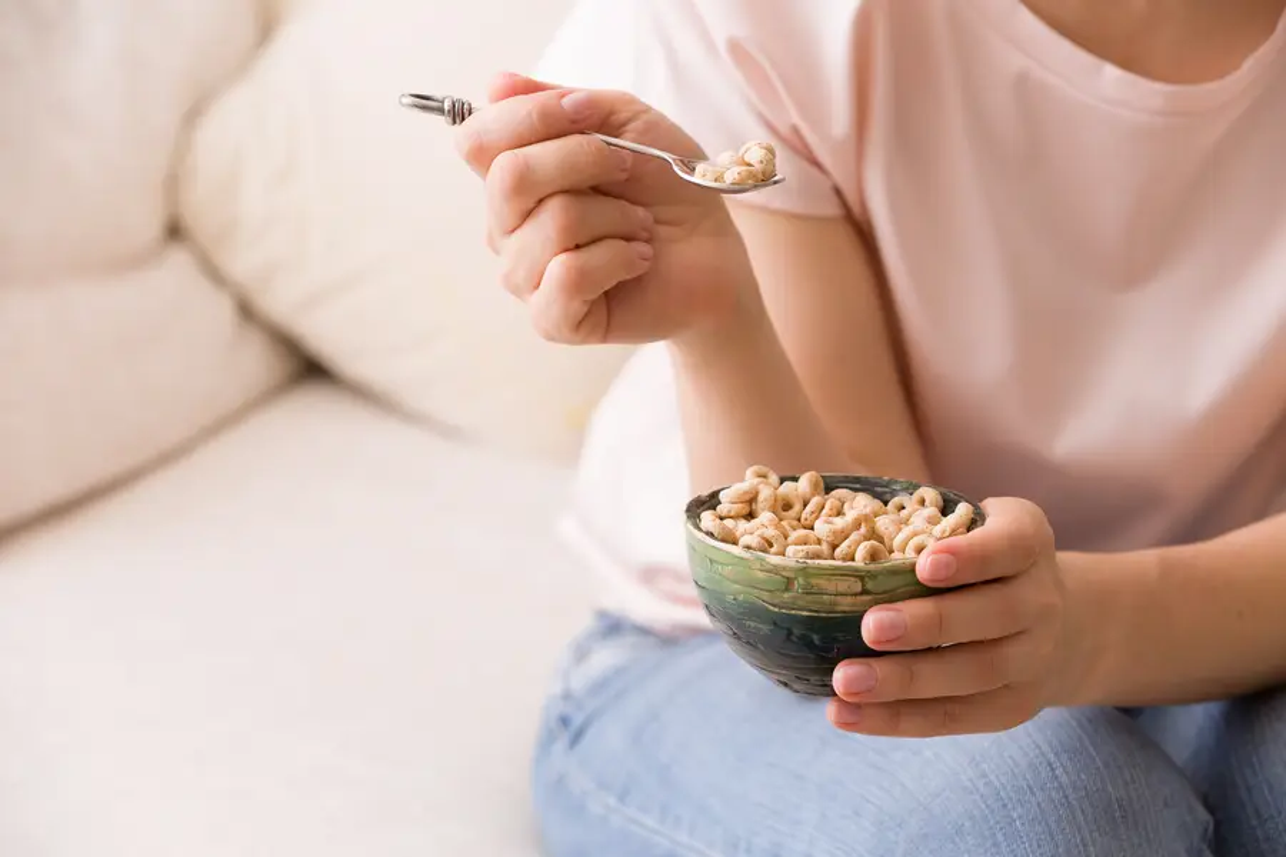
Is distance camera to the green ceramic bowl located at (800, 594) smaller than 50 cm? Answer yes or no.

no

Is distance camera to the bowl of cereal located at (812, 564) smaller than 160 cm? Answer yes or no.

yes

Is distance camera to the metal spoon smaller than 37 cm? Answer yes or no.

no

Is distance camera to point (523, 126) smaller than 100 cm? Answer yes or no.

yes

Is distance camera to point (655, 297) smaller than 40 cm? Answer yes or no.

no

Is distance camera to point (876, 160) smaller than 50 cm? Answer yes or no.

no

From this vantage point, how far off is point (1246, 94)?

about 99.6 cm

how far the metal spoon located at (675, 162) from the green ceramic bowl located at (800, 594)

about 18.5 cm

